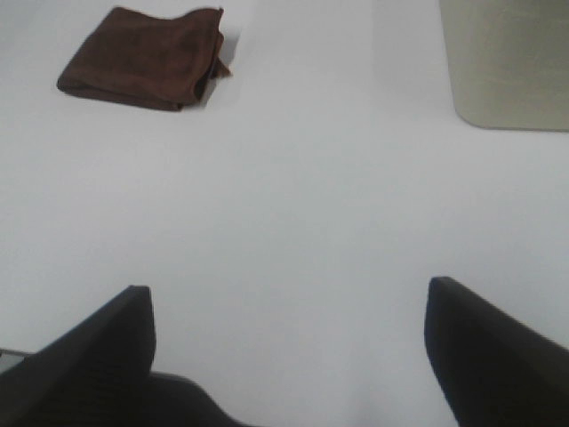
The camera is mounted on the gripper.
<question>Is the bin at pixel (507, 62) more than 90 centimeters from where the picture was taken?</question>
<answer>no</answer>
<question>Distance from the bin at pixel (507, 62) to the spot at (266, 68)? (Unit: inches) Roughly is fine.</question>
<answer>roughly 10 inches</answer>
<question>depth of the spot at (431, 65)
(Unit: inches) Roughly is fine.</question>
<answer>roughly 20 inches</answer>
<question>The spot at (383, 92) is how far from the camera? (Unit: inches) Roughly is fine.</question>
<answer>roughly 20 inches</answer>
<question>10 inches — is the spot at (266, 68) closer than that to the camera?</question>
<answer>no</answer>
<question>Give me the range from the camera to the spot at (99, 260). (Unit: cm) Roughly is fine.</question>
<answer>roughly 38 centimeters</answer>
